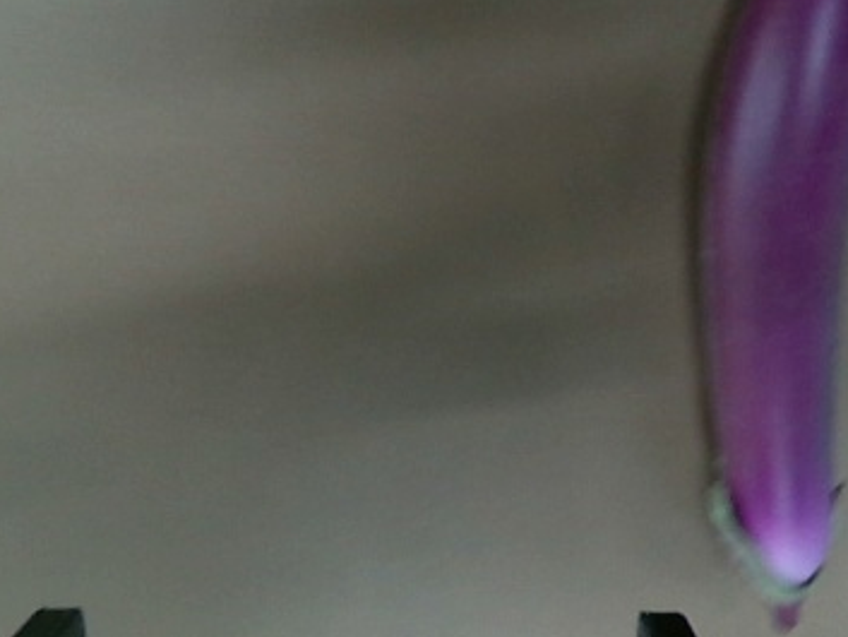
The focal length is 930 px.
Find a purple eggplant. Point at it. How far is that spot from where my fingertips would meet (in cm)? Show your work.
Where the fingertips would meet: pixel (364, 631), depth ~ 16.4 cm
Purple eggplant: pixel (803, 58), depth ~ 22.8 cm
Ahead = object depth - fingertip depth = 22.8 - 16.4 = 6.4 cm
Right of the fingertips ~ 10.4 cm
Down from the fingertips ~ -11.7 cm
Distance = sqrt(ahead**2 + right**2 + down**2) = sqrt(6.4**2 + 10.4**2 + (-11.7)**2) = 16.9 cm
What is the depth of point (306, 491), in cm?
30.6
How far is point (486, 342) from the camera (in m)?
0.290
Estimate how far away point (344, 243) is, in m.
0.271
